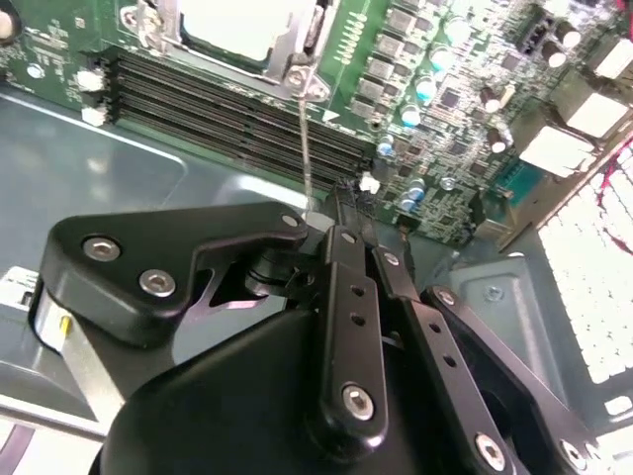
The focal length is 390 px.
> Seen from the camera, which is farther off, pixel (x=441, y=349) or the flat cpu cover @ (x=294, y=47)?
the flat cpu cover @ (x=294, y=47)
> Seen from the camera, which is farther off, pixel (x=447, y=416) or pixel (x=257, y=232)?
pixel (x=257, y=232)
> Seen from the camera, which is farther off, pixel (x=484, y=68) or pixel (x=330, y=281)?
pixel (x=484, y=68)
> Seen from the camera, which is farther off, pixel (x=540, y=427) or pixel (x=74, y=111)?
pixel (x=74, y=111)
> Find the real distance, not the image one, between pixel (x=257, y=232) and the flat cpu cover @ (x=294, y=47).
about 11.0 cm
